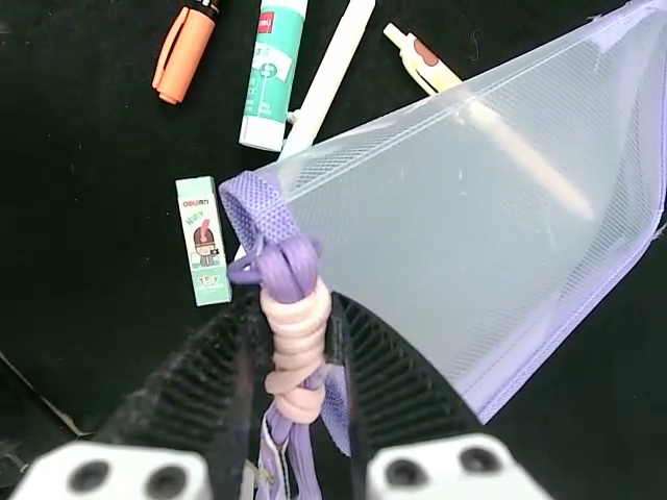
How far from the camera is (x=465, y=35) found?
234 mm

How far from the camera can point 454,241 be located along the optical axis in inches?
8.59

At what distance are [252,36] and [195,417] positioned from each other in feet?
0.62

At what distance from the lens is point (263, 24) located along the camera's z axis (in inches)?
8.33

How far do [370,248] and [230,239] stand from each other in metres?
0.07

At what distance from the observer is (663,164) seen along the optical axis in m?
0.24

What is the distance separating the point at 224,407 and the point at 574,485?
0.27m

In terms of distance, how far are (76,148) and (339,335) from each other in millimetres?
173

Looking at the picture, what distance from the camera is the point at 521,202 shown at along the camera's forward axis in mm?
229

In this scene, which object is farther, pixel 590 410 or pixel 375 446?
pixel 590 410

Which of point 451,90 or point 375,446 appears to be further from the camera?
point 451,90

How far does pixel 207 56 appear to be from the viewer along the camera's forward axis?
22.3cm

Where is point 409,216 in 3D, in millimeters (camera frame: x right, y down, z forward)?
(36, -12, 210)

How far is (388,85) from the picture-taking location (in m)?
0.23

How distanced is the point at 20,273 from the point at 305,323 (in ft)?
0.59

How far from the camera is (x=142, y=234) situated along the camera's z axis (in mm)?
230

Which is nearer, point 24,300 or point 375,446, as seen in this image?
point 375,446

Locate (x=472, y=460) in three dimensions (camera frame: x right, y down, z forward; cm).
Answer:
(2.4, 3.6, 7.8)

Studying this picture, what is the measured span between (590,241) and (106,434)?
0.772ft

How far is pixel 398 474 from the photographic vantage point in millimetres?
77

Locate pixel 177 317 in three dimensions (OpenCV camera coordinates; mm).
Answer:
(-75, 37, 237)
